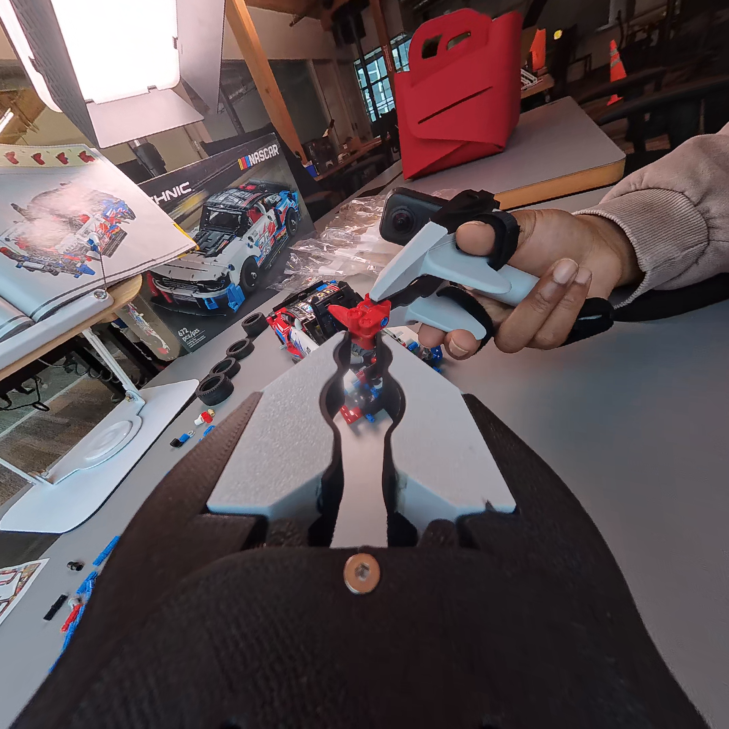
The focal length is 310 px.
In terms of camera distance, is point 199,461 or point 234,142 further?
point 234,142

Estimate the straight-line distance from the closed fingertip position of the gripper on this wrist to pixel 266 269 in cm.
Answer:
56.3

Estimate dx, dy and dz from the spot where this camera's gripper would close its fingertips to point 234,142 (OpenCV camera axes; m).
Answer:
(-0.506, -0.845, 1.034)

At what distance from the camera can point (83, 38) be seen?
39.7cm

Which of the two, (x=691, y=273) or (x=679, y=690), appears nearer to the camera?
(x=679, y=690)

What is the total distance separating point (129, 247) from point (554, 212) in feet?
1.633

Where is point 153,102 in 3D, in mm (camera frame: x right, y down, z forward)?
(-349, -433, 506)

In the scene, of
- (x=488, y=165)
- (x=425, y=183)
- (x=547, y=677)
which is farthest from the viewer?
(x=425, y=183)

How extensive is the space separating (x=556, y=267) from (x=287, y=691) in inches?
8.33

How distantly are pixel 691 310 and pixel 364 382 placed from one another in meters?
0.279

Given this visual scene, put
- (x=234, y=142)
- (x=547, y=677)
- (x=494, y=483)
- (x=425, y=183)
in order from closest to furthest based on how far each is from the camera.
(x=547, y=677) → (x=494, y=483) → (x=425, y=183) → (x=234, y=142)

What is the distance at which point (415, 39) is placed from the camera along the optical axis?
29.04 inches

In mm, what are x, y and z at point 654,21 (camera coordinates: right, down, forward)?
(3484, -4118, 3671)

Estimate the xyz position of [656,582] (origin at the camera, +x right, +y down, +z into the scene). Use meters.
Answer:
(0.136, 0.101, 0.142)

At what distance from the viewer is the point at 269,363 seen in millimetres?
441

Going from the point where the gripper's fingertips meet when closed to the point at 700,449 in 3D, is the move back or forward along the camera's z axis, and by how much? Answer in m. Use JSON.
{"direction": "forward", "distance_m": 0.024}

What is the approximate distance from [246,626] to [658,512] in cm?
21.2

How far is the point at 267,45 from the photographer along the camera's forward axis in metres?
4.618

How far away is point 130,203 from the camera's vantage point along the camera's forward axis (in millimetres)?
454

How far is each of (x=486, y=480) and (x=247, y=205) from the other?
2.192 feet

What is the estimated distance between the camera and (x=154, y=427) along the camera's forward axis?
15.91 inches

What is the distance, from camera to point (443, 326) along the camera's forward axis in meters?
0.182

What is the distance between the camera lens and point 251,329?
20.81 inches

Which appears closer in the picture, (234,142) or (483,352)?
(483,352)

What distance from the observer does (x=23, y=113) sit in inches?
130.85

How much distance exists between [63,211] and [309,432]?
1.651 ft

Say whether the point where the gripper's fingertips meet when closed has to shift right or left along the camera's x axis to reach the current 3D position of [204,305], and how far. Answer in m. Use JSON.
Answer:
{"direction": "left", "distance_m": 0.300}
